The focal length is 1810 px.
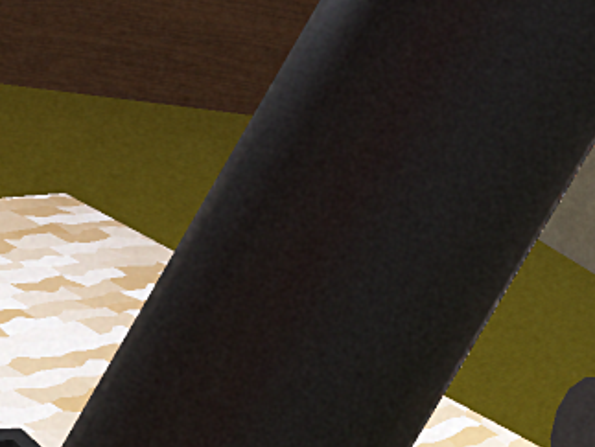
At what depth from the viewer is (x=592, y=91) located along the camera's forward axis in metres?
0.47

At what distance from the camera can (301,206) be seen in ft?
1.52

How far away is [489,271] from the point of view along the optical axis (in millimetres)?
474

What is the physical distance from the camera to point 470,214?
462 mm
